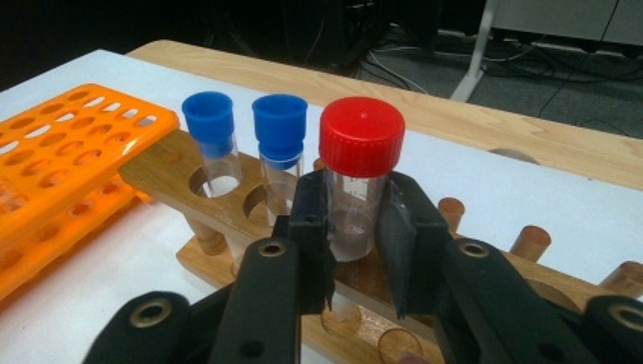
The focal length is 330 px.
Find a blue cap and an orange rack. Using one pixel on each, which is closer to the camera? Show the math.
Blue cap: pixel (207, 106), depth ≈ 11.1 cm
Orange rack: pixel (75, 137), depth ≈ 23.2 cm
Comparison: 11.1 < 23.2
Answer: blue cap
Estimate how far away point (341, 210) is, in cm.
8.2
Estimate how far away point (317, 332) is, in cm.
15.8
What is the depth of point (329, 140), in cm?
7.1
